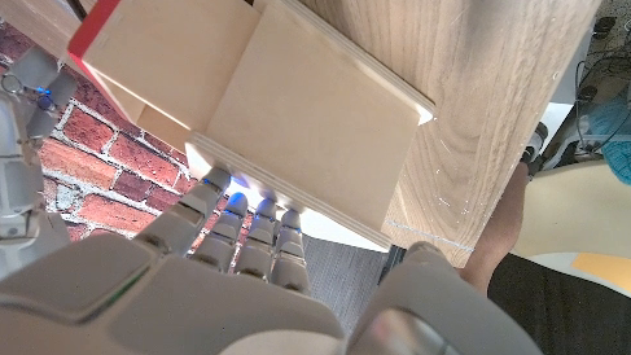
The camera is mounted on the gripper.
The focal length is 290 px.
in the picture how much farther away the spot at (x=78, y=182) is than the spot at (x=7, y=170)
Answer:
42.9 centimeters
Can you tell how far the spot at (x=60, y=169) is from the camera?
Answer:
55.3 centimeters
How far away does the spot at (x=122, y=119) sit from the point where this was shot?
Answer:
65.4 centimeters
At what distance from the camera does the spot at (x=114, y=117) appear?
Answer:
63.6 centimeters
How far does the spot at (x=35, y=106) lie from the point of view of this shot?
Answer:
17.8 centimeters
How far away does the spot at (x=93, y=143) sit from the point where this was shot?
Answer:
60.6 centimeters
